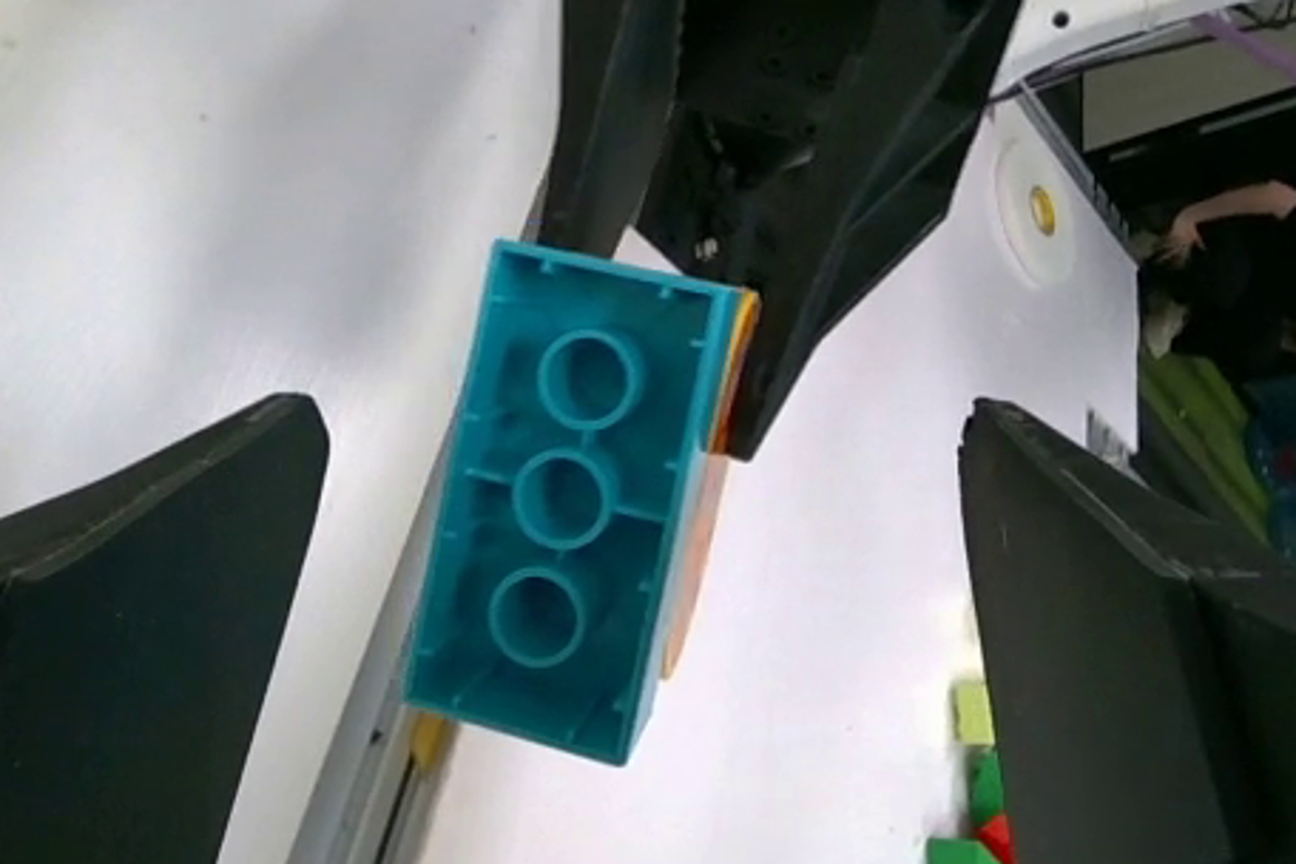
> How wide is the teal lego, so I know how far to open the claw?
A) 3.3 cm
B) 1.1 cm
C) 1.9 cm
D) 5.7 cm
A
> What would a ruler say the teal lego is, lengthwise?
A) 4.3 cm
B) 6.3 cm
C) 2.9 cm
B
